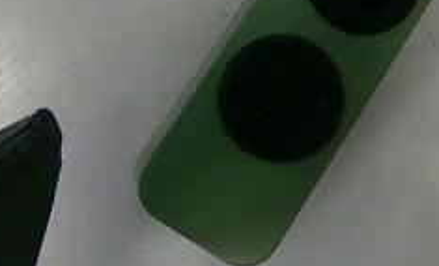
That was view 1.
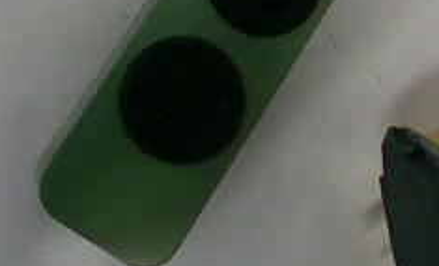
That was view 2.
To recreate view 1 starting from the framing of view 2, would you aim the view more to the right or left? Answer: left
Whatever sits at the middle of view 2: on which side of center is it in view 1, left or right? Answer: right
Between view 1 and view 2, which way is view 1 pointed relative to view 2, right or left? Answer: left
